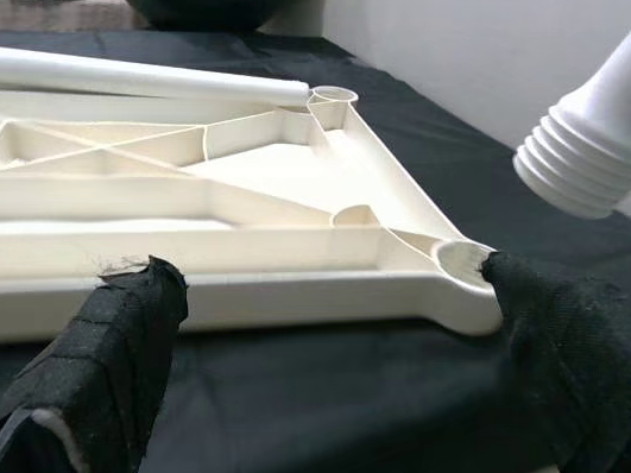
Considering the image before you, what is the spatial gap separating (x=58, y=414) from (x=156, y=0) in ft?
3.434

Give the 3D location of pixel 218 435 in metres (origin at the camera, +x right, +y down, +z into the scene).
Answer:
(-0.042, 0.086, 0.206)

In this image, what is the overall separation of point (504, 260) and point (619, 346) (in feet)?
0.104

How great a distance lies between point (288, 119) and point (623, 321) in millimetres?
460

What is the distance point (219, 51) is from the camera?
2.787 ft

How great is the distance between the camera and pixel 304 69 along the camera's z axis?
2.720ft

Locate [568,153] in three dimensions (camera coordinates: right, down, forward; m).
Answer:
(0.116, -0.038, 0.222)

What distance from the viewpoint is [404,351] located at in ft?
0.859

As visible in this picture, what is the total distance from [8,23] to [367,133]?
98.5cm

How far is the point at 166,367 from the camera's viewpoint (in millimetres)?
89

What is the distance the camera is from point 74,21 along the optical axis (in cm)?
107.4

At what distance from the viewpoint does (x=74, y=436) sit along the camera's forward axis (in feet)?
0.195

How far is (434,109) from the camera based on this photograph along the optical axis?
0.739 metres

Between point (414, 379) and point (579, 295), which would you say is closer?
point (579, 295)

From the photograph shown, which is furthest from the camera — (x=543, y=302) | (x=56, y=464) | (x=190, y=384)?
(x=190, y=384)

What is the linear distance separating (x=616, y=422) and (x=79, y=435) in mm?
71

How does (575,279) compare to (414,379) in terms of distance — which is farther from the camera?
(414,379)

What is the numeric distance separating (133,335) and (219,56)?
838 millimetres

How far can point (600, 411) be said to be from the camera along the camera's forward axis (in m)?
0.068

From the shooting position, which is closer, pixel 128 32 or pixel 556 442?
pixel 556 442

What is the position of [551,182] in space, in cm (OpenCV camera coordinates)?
(11.3, -2.6, 23.1)

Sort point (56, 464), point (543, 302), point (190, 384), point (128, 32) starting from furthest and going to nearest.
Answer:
point (128, 32) → point (190, 384) → point (543, 302) → point (56, 464)

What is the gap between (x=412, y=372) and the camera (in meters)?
0.251
